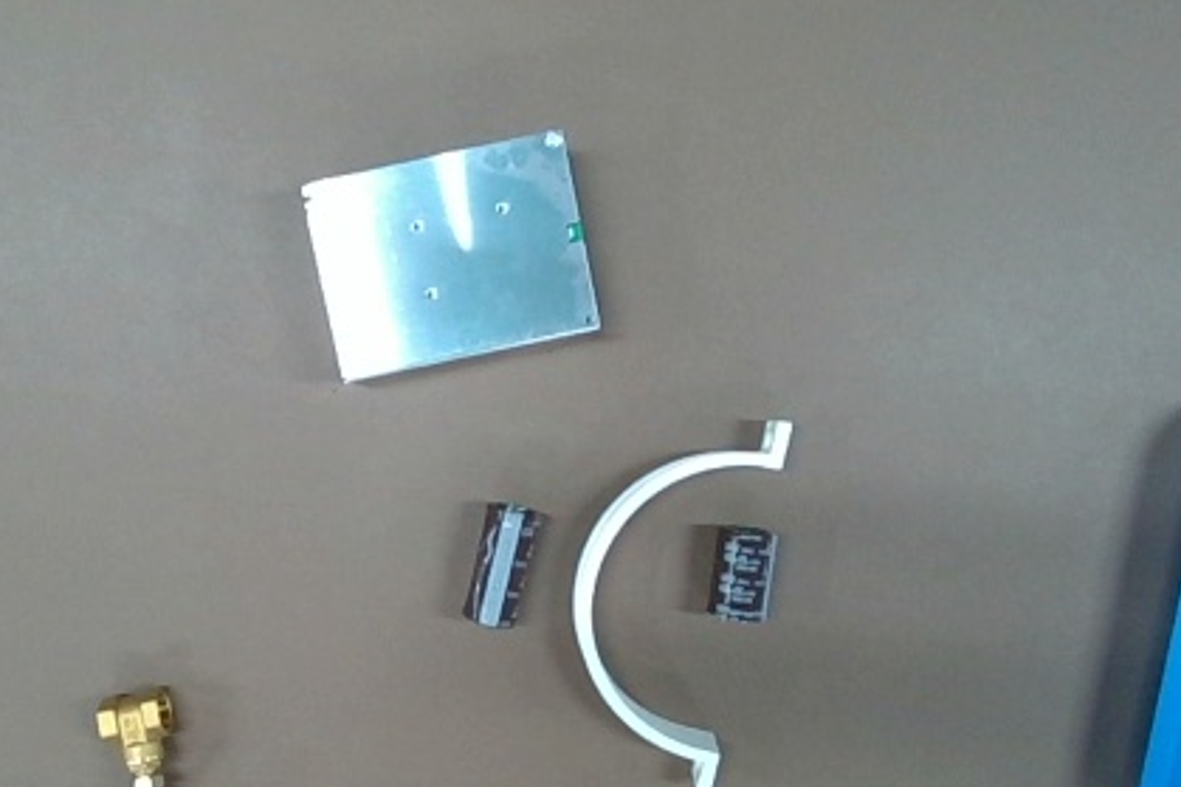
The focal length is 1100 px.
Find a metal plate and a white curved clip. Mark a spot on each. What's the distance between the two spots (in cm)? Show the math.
Metal plate: at (449, 255), depth ≈ 53.8 cm
White curved clip: at (691, 743), depth ≈ 57.5 cm
Offset across the image ≈ 28.0 cm
Depth offset = 57.5 - 53.8 = 3.7 cm
Distance = √(offset across the image² + depth offset²) = √(28.0² + 3.7²) = 28.2 cm
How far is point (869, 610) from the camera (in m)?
0.590
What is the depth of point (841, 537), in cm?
58.6
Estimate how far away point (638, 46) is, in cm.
56.1
